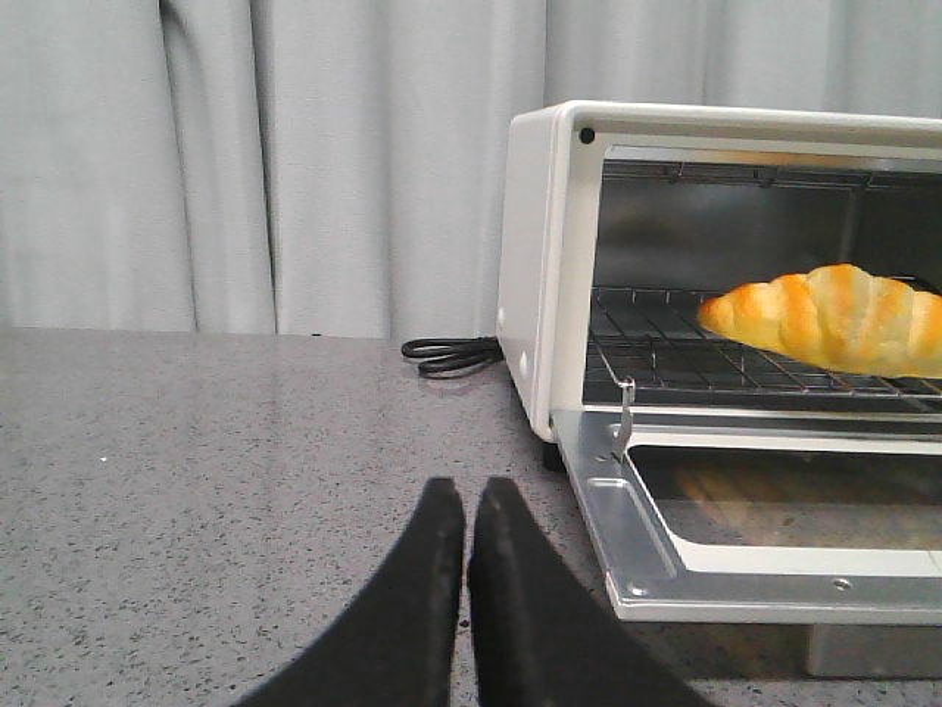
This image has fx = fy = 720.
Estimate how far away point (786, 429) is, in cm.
39.4
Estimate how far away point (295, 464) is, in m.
0.418
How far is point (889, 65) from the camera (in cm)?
68.9
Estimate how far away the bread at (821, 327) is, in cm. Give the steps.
Real size ≈ 5.4 cm
Opposite edges: (816, 365), (831, 265)
Size in the image = sqrt((831 - 816)^2 + (365 - 265)^2) = 101 px
Depth = focal length * real size / size in the image = 720 * 5.4 / 101 = 38.5 cm
